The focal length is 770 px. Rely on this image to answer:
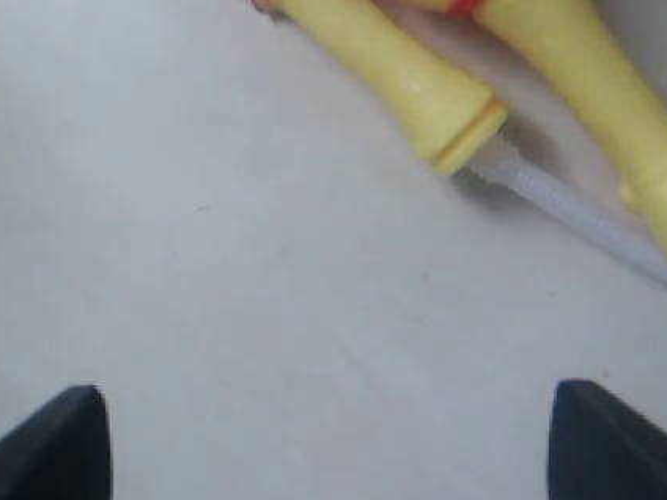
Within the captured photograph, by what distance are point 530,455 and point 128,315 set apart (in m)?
0.18

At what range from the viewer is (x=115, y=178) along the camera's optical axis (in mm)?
332

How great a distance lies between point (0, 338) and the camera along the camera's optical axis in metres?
0.35

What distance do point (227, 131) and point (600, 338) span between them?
0.17 metres

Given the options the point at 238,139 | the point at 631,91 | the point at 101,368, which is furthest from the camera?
the point at 101,368

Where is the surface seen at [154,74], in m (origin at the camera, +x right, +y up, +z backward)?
(-0.075, 0.074, -0.324)

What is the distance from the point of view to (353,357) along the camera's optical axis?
0.32m

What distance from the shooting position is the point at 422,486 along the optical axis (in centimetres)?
32.4

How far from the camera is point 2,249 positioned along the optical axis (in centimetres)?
34.6

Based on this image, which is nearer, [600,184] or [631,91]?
[631,91]

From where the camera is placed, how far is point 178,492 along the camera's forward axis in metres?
0.34

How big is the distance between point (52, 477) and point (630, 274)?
252mm

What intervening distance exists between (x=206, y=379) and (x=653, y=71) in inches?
8.57

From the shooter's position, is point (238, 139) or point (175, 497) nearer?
point (238, 139)

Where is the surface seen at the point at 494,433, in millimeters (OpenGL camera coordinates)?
(65, -74, -316)

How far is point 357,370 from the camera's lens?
0.32m

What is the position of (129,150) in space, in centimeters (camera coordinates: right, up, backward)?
(-8.7, 4.3, -33.0)

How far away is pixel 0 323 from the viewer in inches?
13.78

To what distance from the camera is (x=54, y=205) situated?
13.34 inches

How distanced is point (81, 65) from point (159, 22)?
39 mm

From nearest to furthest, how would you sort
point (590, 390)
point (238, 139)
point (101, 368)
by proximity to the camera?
point (590, 390), point (238, 139), point (101, 368)

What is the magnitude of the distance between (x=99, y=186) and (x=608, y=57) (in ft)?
0.69
